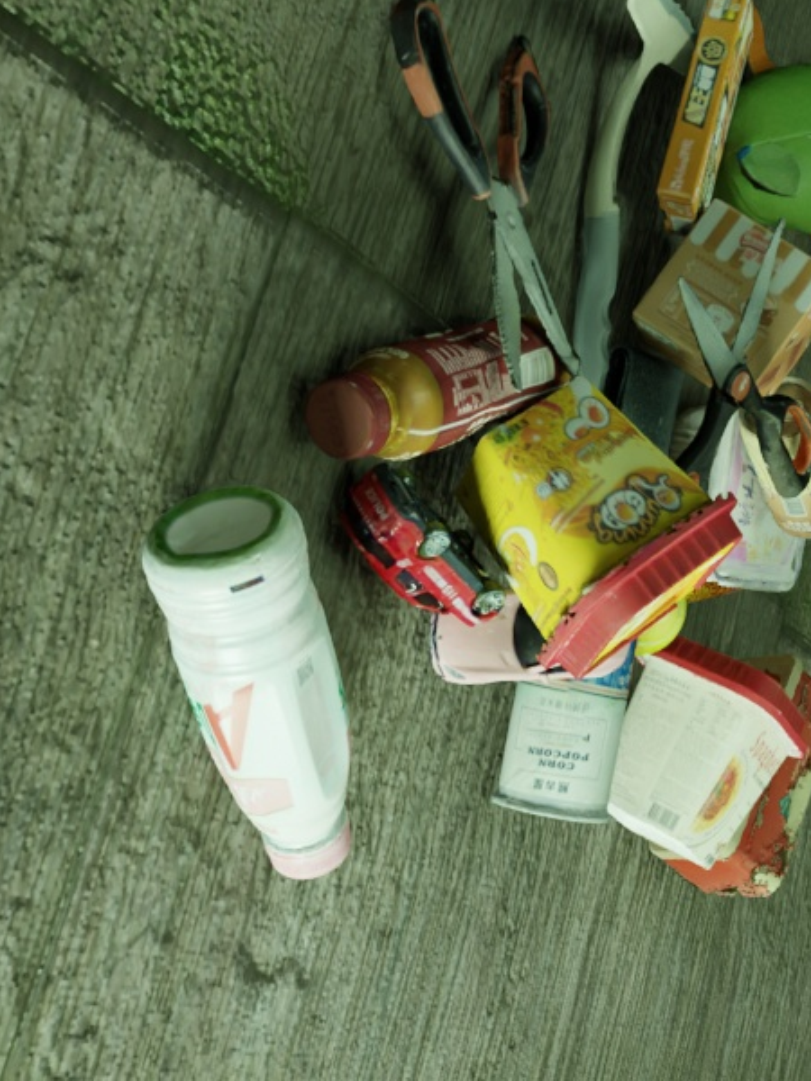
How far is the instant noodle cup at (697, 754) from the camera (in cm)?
113.5
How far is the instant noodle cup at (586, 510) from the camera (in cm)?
88.6
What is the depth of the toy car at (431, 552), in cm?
85.4
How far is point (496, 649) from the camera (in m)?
0.91
